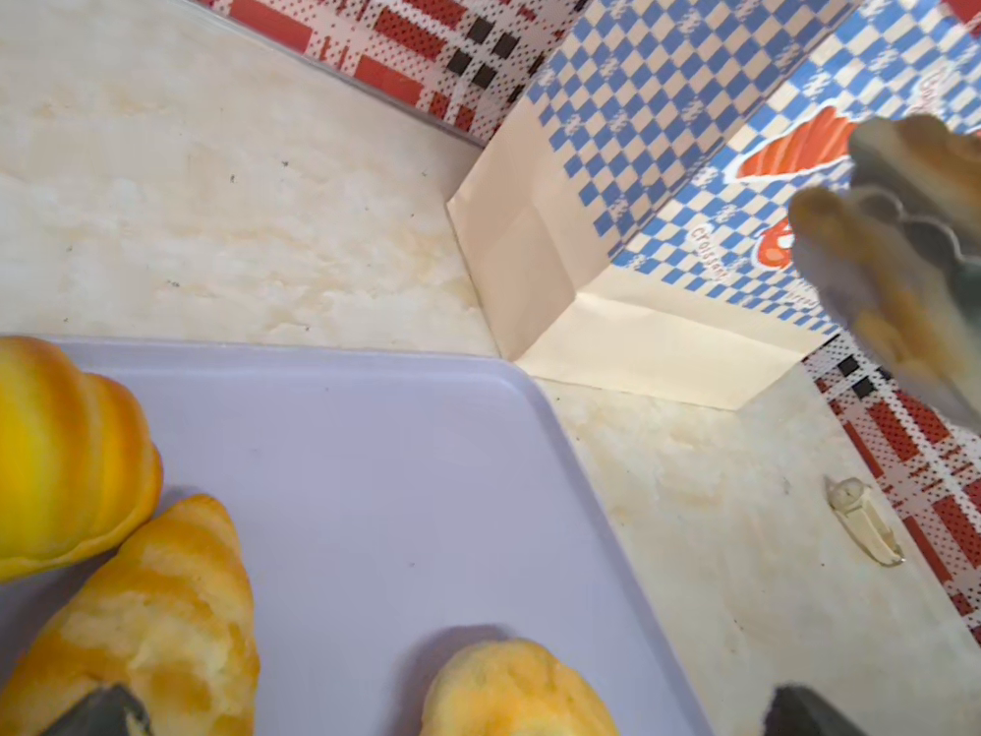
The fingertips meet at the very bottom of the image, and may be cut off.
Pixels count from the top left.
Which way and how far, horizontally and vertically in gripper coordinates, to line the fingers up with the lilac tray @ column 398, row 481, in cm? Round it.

left 2cm and down 11cm

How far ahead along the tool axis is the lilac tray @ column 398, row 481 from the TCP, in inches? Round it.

8in

